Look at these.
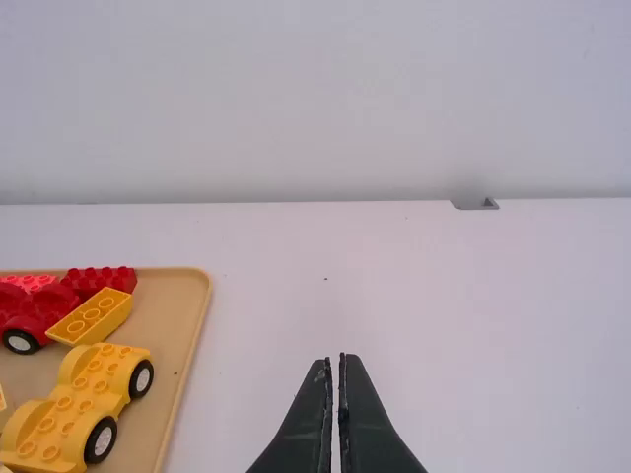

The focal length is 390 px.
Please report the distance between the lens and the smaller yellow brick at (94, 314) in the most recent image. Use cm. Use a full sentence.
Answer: The z-distance from the camera to the smaller yellow brick at (94, 314) in the most recent image is 33.3 centimetres.
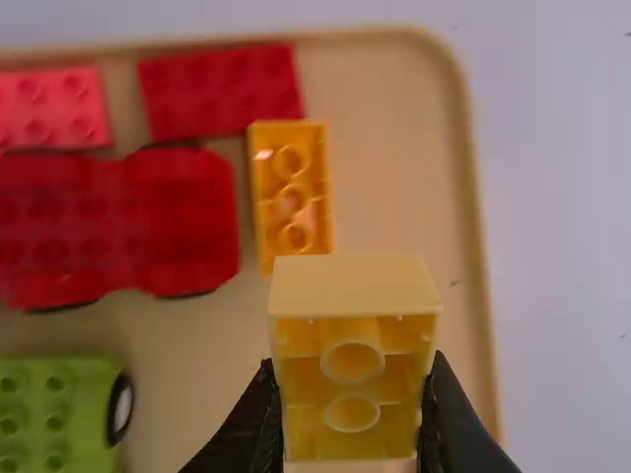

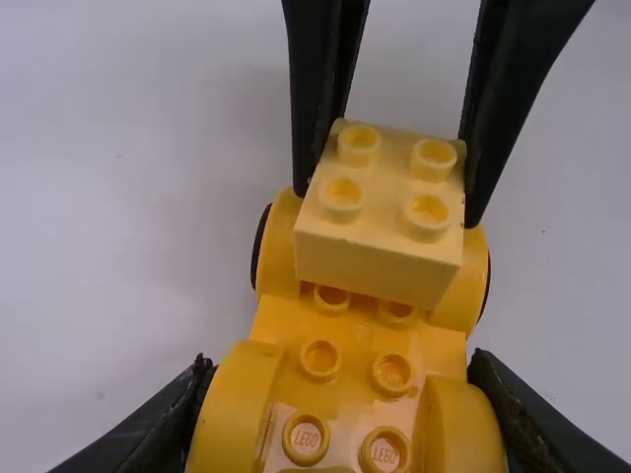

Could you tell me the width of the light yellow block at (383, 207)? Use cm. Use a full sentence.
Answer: To fit around the light yellow block at (383, 207), the fingers should spread 3.3 centimetres.
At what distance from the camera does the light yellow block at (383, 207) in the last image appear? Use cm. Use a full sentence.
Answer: The distance between the lens and the light yellow block at (383, 207) in the last image is 8.0 centimetres.
